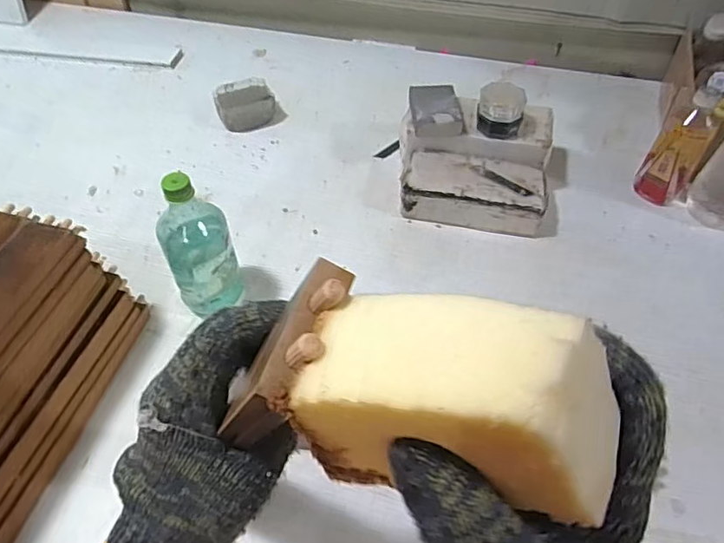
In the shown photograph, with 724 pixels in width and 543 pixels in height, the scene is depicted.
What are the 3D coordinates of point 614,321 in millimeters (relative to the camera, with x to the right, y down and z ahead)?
(335, 65, 711)

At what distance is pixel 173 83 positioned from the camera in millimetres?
1060

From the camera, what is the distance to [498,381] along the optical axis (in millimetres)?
132

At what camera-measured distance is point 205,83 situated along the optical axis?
3.488ft

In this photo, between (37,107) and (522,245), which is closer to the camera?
(522,245)

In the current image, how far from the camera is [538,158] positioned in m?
0.797

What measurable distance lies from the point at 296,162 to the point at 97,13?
0.771 m

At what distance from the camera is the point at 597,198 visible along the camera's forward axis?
85.8 cm

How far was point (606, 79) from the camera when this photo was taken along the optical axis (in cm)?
107.4

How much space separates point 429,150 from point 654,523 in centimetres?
55.7

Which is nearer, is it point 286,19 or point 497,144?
point 497,144

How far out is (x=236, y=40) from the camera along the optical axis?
116.5 cm

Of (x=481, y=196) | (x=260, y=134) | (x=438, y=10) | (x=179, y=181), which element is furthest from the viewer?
(x=438, y=10)

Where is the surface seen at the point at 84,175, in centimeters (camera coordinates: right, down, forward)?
(-45.8, -15.9, 88.4)

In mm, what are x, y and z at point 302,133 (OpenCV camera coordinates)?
(-107, -250, 956)

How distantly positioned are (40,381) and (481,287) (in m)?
0.538

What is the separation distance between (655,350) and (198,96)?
2.925ft

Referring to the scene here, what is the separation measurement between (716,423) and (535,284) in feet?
0.862

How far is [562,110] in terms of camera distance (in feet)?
3.309

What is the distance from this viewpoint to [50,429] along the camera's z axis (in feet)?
1.858

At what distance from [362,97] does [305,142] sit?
6.73 inches

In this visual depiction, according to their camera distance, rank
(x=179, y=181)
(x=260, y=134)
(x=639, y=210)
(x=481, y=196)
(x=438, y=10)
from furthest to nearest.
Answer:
(x=438, y=10)
(x=260, y=134)
(x=639, y=210)
(x=481, y=196)
(x=179, y=181)

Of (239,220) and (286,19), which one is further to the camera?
(286,19)
